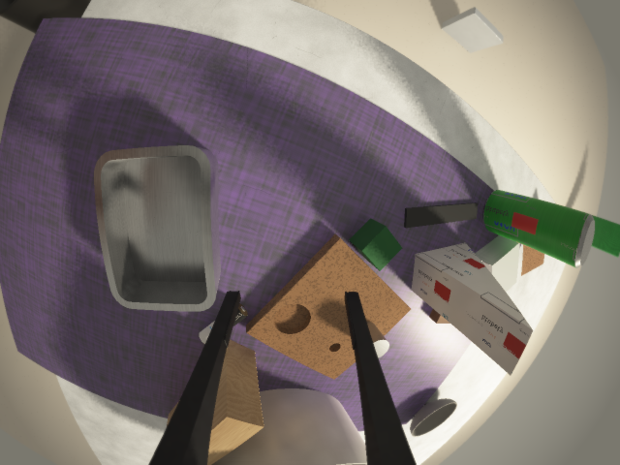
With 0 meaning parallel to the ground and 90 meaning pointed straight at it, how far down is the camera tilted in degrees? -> 69°.
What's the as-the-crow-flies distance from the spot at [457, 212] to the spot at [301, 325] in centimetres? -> 19.7 cm.
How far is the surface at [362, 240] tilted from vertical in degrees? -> 1°.
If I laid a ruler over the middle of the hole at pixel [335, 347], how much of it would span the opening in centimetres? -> 1.2 cm.
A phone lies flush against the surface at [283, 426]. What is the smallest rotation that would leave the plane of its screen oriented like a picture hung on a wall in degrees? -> 5°.
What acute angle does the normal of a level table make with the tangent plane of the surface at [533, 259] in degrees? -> 73°.
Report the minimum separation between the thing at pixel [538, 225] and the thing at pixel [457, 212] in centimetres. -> 1.3 cm.
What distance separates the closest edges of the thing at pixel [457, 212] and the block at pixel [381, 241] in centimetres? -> 2.1 cm.
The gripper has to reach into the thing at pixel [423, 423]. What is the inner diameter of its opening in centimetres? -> 9.6 cm.
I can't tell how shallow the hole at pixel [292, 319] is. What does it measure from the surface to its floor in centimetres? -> 0.8 cm.
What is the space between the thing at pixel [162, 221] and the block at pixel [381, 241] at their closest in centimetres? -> 10.8 cm.
